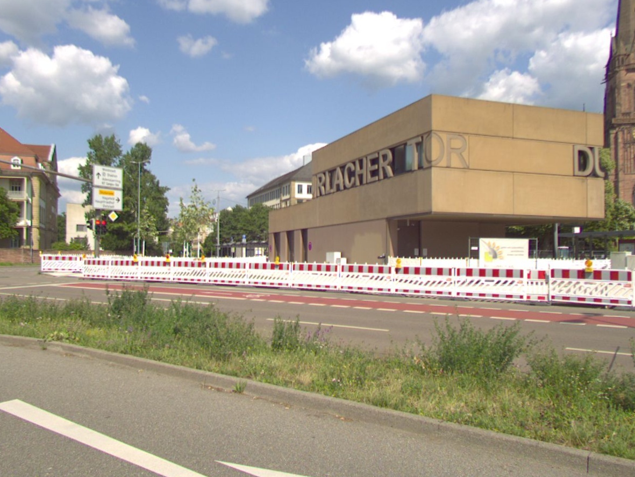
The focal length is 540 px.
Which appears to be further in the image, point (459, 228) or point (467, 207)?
point (459, 228)

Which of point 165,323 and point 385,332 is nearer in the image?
point 165,323

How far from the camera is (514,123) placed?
23.6 metres

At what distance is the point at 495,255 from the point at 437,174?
4713 millimetres

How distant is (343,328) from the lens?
10.9m

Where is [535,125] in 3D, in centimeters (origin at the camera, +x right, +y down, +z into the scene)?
(936, -473, 2403)

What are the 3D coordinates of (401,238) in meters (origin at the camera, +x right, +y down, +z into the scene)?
(3.93, 0.01, 25.62)

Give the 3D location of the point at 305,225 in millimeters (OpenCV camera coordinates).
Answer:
(-837, -831, 34843)

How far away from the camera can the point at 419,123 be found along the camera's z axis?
22769mm

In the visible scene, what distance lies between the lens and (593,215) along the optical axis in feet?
82.2

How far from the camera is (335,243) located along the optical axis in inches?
1193

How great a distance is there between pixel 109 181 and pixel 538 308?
74.7 ft

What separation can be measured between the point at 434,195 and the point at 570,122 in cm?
782

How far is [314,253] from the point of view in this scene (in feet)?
109

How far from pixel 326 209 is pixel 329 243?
1964mm

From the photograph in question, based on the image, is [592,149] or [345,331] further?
[592,149]

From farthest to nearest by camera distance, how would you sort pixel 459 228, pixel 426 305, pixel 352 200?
1. pixel 352 200
2. pixel 459 228
3. pixel 426 305

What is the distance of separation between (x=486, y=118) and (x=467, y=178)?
2.66 meters

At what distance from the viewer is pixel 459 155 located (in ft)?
73.8

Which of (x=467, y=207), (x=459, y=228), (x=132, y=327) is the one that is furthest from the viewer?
(x=459, y=228)

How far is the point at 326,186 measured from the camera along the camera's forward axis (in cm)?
3163

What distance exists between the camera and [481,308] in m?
15.0

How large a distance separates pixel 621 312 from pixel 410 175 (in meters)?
10.5
